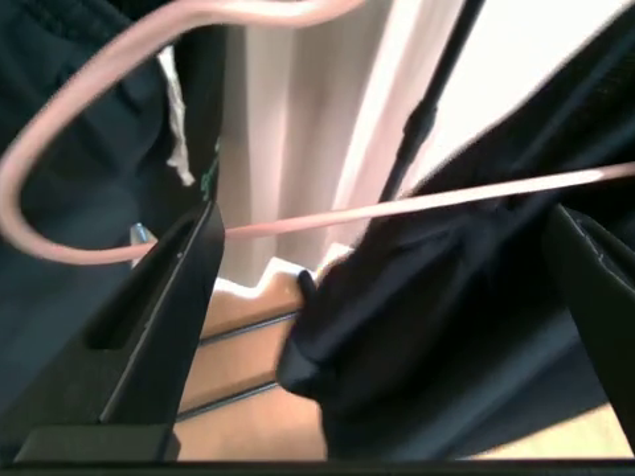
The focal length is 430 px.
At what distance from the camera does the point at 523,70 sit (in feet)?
2.43

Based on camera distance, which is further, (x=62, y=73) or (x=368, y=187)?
(x=368, y=187)

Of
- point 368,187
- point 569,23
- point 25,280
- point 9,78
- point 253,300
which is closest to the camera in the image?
point 9,78

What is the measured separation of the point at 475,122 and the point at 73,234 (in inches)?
29.83

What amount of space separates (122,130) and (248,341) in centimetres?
95.9

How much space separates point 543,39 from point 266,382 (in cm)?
99.4

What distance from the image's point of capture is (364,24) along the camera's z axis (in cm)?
61.5

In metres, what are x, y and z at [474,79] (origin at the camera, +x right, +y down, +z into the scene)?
(0.289, -0.292, 0.769)

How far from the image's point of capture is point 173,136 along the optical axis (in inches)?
15.54

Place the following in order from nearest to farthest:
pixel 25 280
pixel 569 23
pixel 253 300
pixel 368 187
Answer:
1. pixel 25 280
2. pixel 569 23
3. pixel 368 187
4. pixel 253 300

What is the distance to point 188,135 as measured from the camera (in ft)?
1.35

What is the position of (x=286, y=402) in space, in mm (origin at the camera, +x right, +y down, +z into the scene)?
(-80, 429, 1123)

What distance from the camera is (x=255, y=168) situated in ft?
2.77

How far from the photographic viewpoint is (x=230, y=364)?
3.804 ft

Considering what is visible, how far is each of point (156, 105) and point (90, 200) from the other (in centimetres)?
8.7

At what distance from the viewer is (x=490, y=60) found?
2.402 ft

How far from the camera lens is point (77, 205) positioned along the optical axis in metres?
0.32

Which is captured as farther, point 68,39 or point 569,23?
point 569,23

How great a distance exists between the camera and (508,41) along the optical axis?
0.70 m

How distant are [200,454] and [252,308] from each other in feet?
1.28

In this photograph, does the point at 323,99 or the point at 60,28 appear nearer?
the point at 60,28

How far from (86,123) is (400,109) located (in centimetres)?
57.6

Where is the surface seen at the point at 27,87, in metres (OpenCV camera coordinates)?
(-0.159, -0.083, 0.248)
